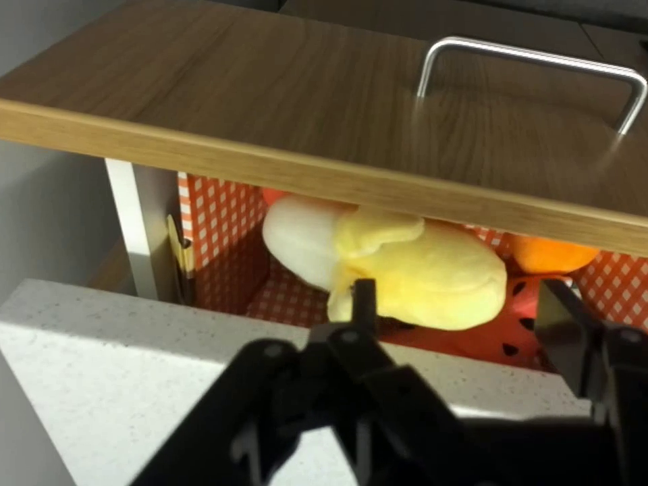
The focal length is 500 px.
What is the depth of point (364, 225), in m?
0.242
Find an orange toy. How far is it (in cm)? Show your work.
Location: (545, 257)
Edge pixels: (512, 253), (589, 262)
Size in pixels = √((589 − 512)² + (262 − 253)²) = 78 px
True size ≈ 4.5 cm
Depth = focal length × true size / size in pixels = 500 × 4.5 / 78 = 28.8 cm
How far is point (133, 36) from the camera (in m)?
0.252
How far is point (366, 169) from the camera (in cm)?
19.2
